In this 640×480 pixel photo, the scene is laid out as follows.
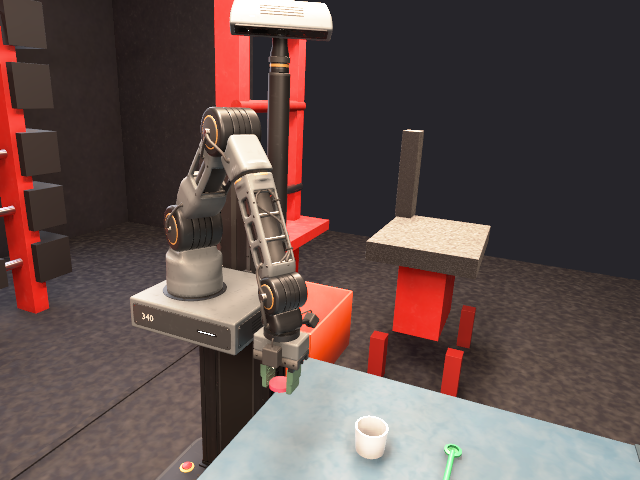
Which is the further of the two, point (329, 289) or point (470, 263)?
point (329, 289)

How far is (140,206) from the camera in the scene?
5.295 m

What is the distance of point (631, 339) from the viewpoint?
126.37 inches

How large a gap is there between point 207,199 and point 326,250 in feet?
12.167

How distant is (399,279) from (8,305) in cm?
267.6

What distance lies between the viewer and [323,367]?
1.283 meters

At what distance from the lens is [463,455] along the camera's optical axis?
0.988 m

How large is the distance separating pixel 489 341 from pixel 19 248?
3093 mm

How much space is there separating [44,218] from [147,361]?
3.968ft

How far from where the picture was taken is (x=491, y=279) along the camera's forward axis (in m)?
4.177

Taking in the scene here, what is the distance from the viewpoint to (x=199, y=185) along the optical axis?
40.09 inches

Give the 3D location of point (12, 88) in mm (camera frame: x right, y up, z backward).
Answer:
(-1787, 881, -2771)

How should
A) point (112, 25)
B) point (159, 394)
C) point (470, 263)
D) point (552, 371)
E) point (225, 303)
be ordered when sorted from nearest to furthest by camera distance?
point (225, 303) < point (470, 263) < point (159, 394) < point (552, 371) < point (112, 25)

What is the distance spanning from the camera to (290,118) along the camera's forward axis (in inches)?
125.04

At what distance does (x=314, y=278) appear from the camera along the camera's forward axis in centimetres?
401.0

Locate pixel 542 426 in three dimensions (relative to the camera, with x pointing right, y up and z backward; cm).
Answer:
(50.8, -42.6, -108.9)

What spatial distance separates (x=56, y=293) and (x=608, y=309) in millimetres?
4159

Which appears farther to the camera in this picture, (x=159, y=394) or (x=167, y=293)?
(x=159, y=394)

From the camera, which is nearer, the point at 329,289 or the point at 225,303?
the point at 225,303

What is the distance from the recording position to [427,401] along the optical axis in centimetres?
116.0

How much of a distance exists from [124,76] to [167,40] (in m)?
0.673

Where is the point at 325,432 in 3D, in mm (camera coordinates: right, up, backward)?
(12, -419, -1037)

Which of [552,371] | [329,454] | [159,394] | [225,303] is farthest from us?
[552,371]
